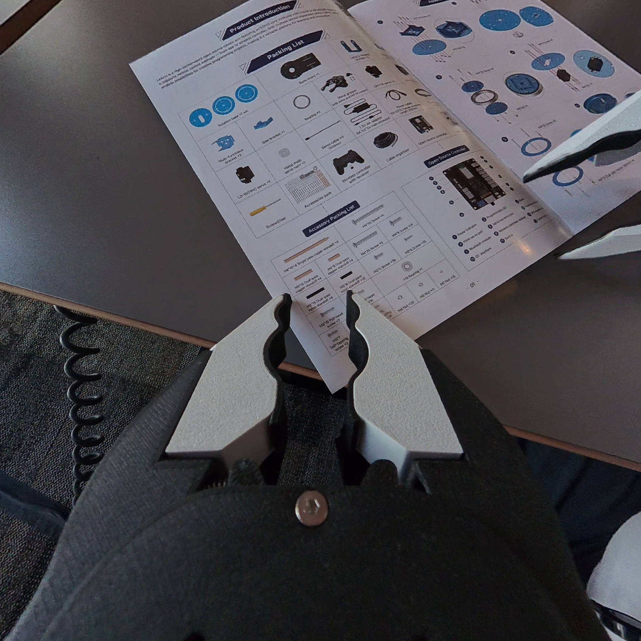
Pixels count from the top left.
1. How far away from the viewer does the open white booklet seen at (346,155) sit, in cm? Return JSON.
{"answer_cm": 17.9}
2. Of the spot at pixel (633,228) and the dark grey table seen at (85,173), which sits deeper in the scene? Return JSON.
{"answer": "dark grey table seen at (85,173)"}
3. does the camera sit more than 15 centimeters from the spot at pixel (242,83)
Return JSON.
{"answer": true}
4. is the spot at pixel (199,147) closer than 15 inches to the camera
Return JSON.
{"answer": true}
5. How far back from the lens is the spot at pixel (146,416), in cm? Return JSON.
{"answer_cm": 7.2}
